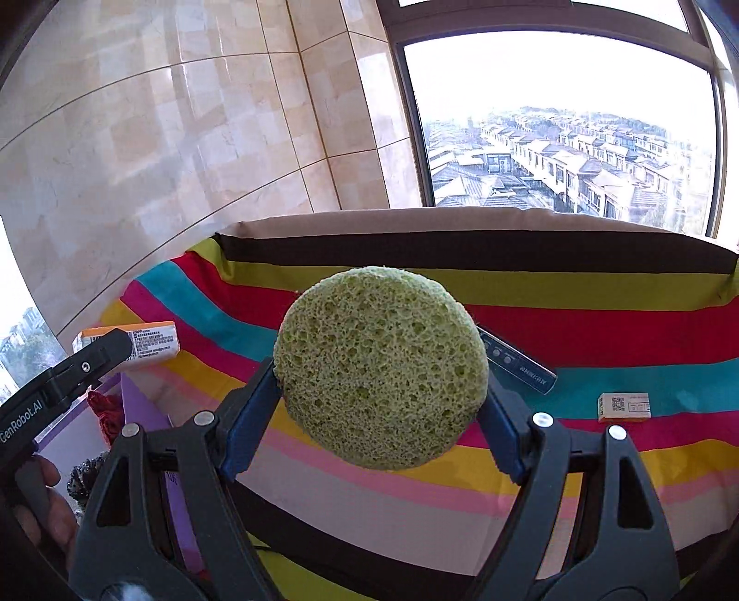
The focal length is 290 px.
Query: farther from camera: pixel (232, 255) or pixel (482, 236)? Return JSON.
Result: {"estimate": "pixel (232, 255)"}
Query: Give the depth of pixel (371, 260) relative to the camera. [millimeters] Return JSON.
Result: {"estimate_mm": 384}
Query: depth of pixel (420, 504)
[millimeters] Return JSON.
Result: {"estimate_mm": 214}
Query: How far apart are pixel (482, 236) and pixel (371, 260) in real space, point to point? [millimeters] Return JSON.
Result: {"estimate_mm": 153}
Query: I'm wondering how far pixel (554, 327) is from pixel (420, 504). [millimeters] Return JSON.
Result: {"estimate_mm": 246}
